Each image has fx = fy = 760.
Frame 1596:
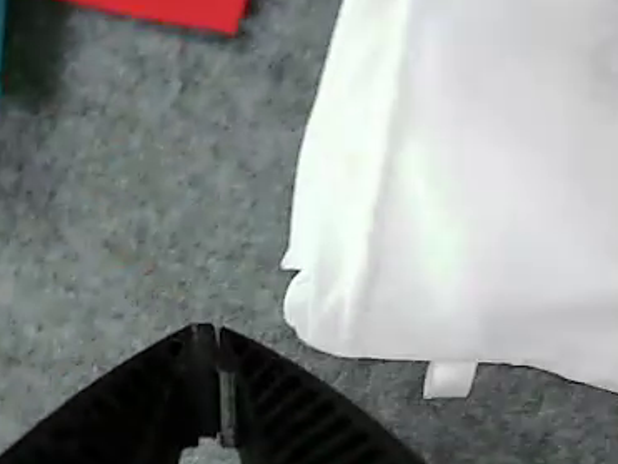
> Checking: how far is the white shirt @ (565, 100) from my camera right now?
221 mm
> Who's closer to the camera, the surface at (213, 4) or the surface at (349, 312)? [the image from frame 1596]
the surface at (213, 4)
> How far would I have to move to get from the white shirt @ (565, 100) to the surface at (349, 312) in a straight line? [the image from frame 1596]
87 mm
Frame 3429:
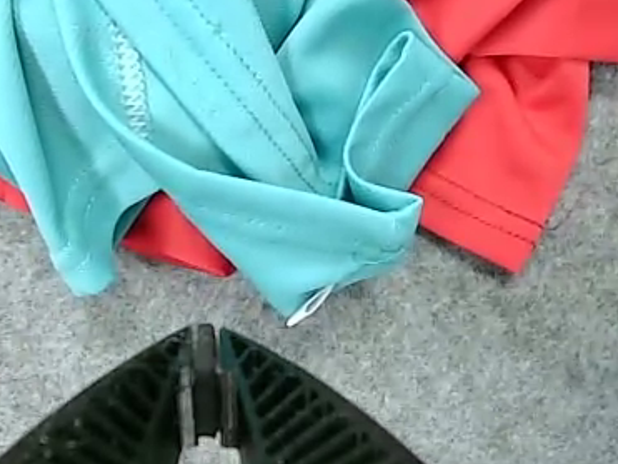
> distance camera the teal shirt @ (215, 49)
182 mm
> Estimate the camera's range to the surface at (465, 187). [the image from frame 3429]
250 mm
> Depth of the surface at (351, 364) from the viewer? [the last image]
258 mm
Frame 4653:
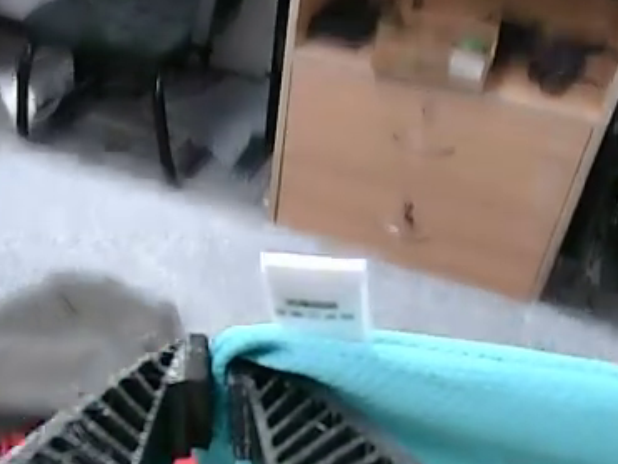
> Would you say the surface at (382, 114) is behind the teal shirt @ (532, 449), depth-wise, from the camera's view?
yep
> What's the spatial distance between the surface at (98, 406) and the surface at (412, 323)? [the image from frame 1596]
145 mm
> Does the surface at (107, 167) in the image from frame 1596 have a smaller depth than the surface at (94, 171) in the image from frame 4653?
yep
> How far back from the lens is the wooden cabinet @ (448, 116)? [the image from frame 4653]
1396 mm
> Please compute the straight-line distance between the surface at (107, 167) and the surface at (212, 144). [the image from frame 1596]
31 mm
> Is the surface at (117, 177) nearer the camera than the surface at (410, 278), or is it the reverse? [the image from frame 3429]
the surface at (117, 177)
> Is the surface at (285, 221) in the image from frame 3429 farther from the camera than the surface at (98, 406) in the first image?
yep
